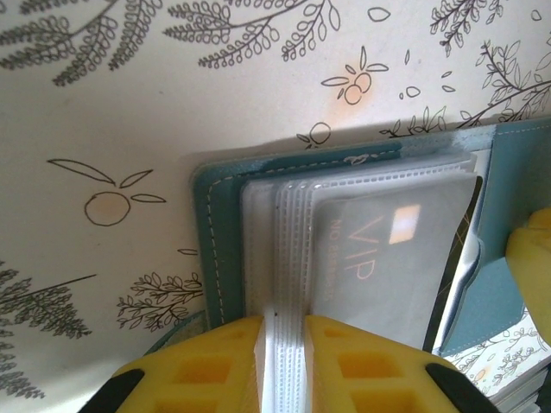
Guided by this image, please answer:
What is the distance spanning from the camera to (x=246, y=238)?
0.082 metres

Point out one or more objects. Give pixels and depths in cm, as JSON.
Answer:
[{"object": "credit cards", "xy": [379, 258], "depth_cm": 9.9}]

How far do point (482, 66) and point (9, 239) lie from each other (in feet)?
0.424

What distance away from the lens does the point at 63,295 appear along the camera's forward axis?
74 mm

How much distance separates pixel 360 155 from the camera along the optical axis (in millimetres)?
90

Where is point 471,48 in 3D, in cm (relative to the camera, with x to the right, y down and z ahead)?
(5.7, -4.6, 9.6)

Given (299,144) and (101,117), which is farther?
(299,144)

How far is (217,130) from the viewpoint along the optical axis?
0.242 ft

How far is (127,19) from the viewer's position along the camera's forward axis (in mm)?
59

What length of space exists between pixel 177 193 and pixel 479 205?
106 millimetres

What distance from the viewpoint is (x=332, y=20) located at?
0.246 ft

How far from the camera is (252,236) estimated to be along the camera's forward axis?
8.1cm

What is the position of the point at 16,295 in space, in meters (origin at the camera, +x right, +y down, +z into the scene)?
(-0.054, 0.018, 0.069)

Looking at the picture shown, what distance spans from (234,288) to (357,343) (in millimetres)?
34

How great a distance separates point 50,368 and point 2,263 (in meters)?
0.030

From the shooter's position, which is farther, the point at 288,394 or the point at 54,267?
the point at 288,394

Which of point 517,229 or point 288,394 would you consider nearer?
point 288,394

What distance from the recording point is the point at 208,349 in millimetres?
72
